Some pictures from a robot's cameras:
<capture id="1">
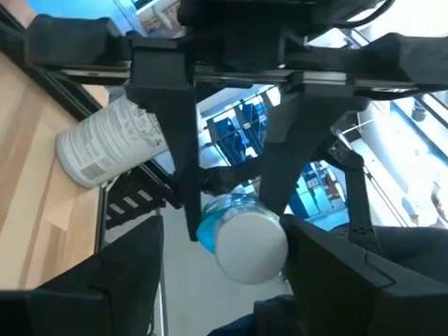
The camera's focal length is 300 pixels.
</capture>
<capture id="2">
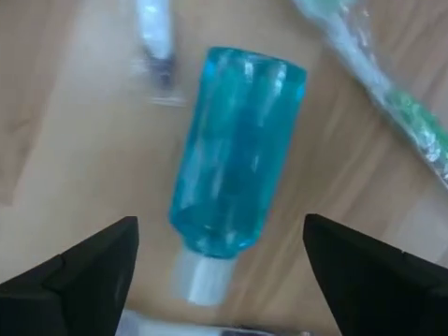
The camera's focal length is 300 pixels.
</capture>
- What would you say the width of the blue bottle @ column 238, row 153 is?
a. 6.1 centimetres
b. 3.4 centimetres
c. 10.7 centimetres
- b.
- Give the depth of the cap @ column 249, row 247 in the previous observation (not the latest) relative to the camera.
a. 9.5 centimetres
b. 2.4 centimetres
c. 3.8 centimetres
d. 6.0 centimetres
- a.
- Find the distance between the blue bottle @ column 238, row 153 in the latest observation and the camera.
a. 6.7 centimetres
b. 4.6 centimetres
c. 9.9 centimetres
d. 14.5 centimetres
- c.
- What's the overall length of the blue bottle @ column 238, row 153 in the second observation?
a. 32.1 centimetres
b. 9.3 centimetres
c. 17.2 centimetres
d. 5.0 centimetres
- b.
